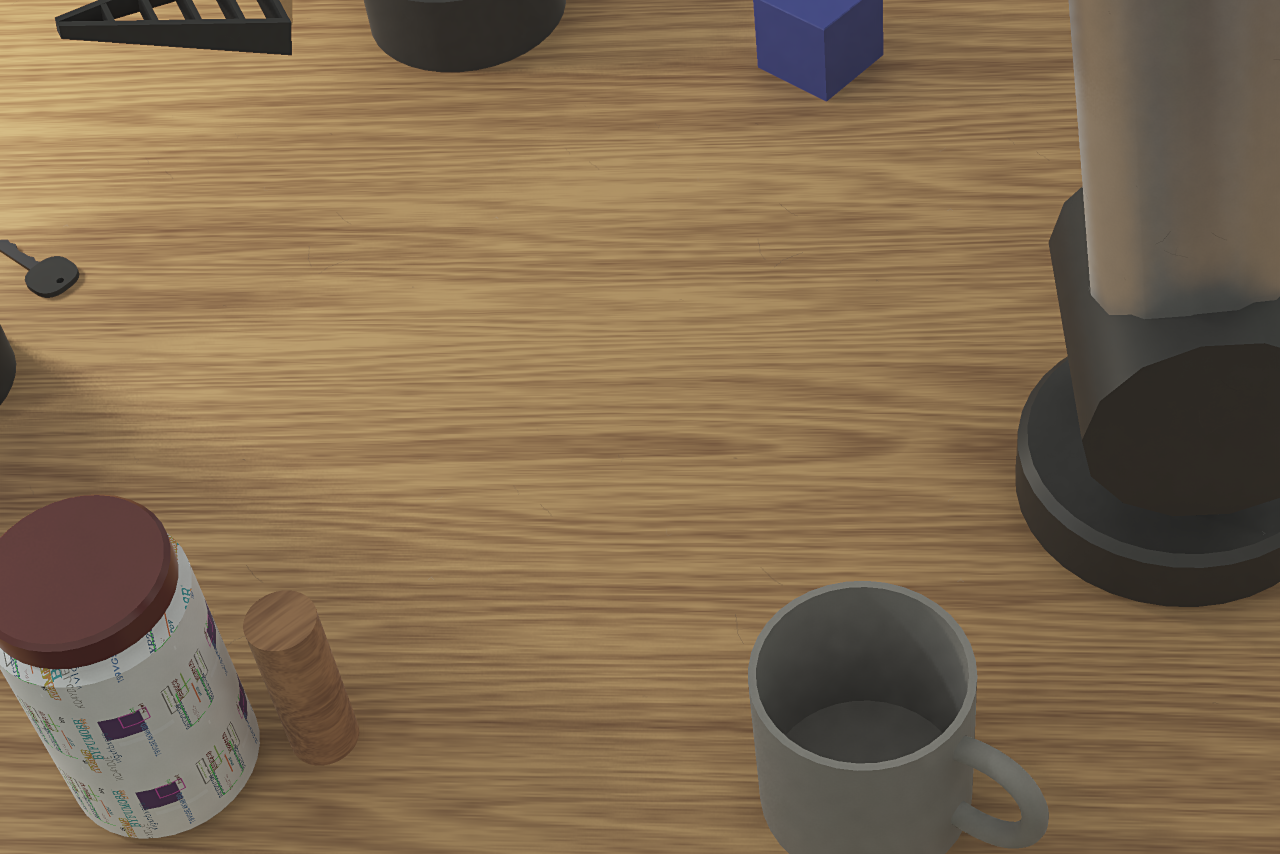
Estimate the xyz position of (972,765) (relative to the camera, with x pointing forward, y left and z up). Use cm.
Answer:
(74.7, -12.0, -12.3)

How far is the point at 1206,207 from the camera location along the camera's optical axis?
72.8cm

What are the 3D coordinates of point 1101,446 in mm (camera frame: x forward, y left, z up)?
(801, -179, -8)

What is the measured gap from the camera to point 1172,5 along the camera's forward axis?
0.664 meters

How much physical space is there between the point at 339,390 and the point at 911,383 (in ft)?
0.898

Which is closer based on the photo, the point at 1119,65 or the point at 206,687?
the point at 1119,65

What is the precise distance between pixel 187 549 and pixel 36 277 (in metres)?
0.211

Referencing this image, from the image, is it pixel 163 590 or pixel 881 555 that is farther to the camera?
pixel 881 555

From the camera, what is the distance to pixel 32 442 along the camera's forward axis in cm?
99.2

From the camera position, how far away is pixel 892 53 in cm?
112.0

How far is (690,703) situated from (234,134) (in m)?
0.458

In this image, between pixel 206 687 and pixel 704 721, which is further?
pixel 704 721

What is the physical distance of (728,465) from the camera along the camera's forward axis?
940 mm

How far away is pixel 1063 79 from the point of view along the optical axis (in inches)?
43.00

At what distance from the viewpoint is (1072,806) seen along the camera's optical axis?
80.8cm

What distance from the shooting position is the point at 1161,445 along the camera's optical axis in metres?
0.800

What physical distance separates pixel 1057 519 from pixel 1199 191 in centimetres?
18.6
